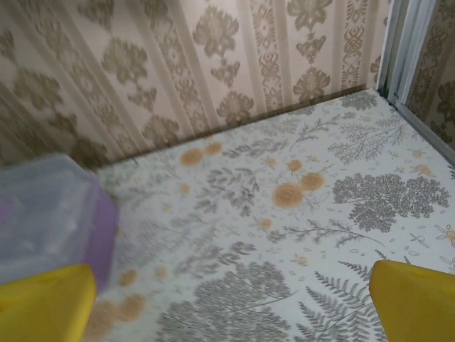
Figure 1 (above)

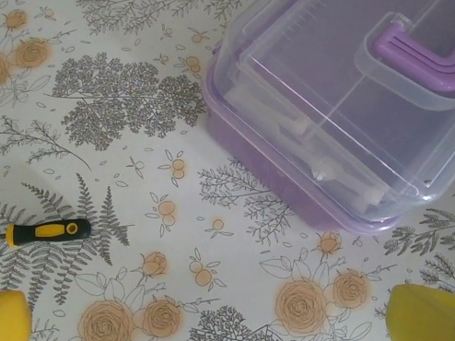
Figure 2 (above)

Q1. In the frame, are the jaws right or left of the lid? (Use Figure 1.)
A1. right

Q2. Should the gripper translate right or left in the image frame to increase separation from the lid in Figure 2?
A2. left

